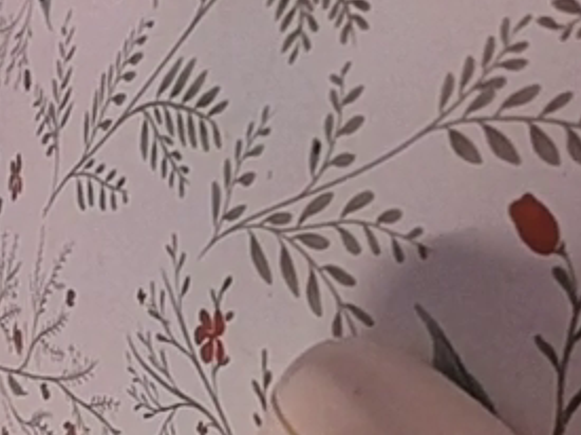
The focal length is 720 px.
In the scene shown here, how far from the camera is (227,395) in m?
0.16

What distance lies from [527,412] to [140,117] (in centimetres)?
12.7

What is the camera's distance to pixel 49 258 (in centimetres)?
23.5

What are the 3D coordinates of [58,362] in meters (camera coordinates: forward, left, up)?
(0.231, 0.079, -0.047)

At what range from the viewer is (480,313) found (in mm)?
105

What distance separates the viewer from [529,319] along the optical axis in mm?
99

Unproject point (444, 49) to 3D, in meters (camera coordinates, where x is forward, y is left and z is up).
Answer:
(0.112, -0.024, 0.027)

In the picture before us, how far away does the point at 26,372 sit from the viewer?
0.840 ft

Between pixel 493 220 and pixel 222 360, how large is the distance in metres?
0.08

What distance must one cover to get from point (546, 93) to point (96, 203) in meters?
0.14

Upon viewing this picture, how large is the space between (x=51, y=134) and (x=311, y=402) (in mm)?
168

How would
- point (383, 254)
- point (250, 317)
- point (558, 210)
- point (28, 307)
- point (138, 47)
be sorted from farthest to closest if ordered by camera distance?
1. point (28, 307)
2. point (138, 47)
3. point (250, 317)
4. point (383, 254)
5. point (558, 210)

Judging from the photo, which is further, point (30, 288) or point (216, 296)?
point (30, 288)

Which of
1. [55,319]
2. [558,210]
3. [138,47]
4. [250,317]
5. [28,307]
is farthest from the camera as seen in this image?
[28,307]

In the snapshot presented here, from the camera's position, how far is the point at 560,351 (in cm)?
9.5

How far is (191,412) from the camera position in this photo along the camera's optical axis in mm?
167

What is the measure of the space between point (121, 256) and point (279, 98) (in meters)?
0.07

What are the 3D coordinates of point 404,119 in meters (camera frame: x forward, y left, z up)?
(0.118, -0.019, 0.016)

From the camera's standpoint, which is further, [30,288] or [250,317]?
[30,288]

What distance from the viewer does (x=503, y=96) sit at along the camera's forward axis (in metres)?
0.10

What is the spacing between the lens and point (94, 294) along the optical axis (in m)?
0.21

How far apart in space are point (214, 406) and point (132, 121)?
0.08m

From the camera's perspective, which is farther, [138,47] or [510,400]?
[138,47]
